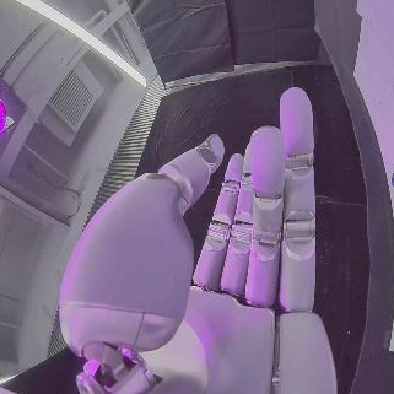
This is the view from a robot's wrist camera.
Seen from the camera, which is farther off, pixel (101, 194) or pixel (254, 49)?
(A) pixel (254, 49) (B) pixel (101, 194)
(B)
Does pixel (155, 123) appear closer to the camera than pixel (295, 57) in this picture?
(A) Yes (B) No
(B)
Give me the range from the camera to pixel (213, 94).
(A) 214 cm (B) 107 cm (C) 849 cm (D) 426 cm
(B)
At what distance from the camera does pixel (214, 119) appear?
(A) 54 cm (B) 98 cm
(B)
